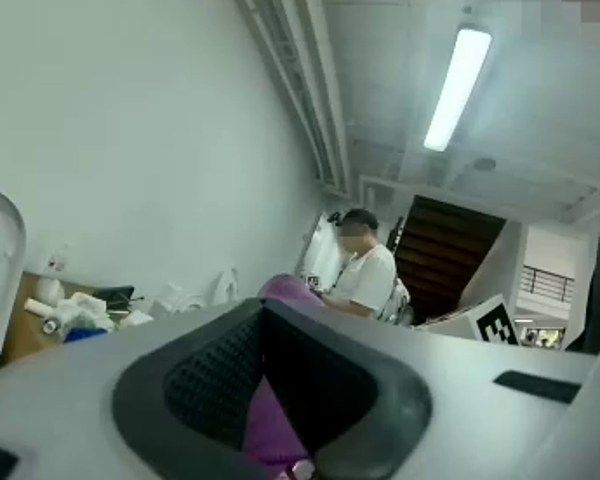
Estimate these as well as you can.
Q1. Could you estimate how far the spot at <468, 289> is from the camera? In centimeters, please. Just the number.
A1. 353.1

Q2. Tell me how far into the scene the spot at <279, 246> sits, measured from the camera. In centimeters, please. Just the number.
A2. 296.9

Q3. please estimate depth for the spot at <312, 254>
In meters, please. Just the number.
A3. 4.307

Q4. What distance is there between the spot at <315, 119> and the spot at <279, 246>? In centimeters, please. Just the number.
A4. 143.5

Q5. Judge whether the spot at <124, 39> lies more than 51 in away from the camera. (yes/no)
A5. No.

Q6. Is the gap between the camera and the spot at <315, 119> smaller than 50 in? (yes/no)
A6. No.

